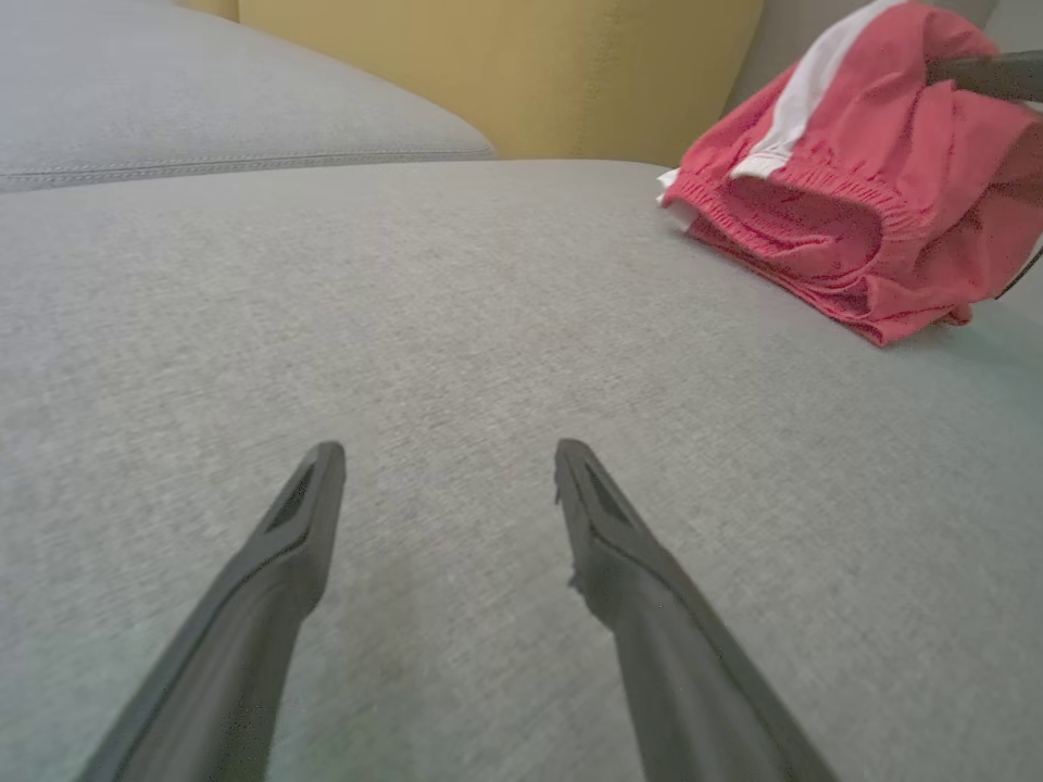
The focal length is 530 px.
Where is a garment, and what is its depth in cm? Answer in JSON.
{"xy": [870, 206], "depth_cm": 23.0}
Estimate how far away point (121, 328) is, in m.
0.150
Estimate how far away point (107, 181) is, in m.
0.401
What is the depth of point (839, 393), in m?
0.199
